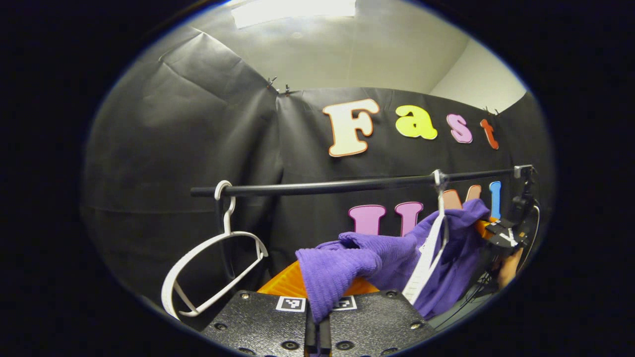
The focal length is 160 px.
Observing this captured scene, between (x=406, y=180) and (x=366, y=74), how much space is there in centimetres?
202.5

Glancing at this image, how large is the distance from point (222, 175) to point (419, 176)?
449mm

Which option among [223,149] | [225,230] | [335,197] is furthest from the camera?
[335,197]

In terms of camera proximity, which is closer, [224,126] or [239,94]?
[224,126]

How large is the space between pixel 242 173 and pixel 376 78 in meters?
2.050

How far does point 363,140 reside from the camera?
64.4 cm

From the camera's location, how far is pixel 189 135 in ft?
0.916

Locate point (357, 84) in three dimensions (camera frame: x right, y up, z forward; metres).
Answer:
(0.524, 1.449, 1.660)

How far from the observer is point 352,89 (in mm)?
749

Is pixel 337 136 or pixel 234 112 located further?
pixel 337 136

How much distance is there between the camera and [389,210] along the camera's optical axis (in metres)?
0.578

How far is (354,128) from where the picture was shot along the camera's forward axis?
65.6 cm

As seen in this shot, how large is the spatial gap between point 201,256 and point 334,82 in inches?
89.04

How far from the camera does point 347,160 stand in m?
0.641

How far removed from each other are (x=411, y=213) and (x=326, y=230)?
0.355 meters

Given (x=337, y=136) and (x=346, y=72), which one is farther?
(x=346, y=72)

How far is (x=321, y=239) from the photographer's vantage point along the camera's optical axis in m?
0.580

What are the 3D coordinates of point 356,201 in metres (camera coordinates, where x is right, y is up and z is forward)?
(0.157, -0.088, 0.609)

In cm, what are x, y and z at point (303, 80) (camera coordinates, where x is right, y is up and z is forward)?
(-18.1, 153.5, 171.5)

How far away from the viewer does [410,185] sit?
0.214m

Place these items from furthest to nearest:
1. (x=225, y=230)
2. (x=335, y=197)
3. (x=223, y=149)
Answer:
(x=335, y=197) → (x=223, y=149) → (x=225, y=230)

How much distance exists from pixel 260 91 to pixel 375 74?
1.651 m

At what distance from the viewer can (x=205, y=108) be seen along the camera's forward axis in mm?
323
